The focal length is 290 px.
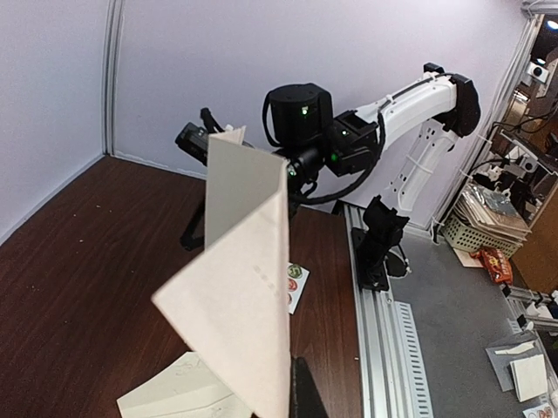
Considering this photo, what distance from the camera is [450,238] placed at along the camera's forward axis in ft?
2.585

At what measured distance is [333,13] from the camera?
0.545 m

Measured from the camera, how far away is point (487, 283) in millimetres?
690

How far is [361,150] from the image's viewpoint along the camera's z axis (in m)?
0.362

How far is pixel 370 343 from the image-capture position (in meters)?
0.463

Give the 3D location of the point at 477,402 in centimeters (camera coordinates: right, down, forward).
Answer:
(34.6, 33.6, 38.3)

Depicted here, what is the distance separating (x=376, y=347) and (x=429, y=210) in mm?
500

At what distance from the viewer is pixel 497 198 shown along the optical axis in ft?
2.630

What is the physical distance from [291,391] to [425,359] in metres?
0.497

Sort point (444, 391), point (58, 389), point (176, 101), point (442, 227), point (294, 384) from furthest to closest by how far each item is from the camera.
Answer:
point (442, 227), point (176, 101), point (444, 391), point (58, 389), point (294, 384)

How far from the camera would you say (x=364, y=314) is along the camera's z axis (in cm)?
51.4

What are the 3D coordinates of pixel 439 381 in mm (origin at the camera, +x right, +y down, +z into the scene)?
(270, 290, 416)

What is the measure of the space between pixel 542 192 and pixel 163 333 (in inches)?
142.49

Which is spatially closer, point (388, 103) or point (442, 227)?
point (388, 103)

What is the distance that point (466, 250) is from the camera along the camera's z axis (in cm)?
77.2

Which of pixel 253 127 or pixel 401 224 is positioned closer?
pixel 401 224

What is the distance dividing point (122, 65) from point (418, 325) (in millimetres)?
957
